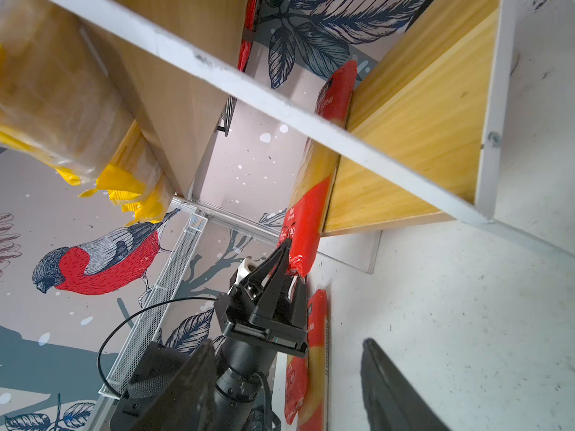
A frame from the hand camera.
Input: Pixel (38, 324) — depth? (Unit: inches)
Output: 22.3 in
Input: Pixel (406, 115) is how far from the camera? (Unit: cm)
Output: 18.9 cm
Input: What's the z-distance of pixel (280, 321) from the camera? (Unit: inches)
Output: 9.7 in
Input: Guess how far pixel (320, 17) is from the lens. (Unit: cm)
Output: 48.6 cm
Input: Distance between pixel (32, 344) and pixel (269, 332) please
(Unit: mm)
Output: 649 mm
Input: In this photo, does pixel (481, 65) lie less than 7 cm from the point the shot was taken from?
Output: nope
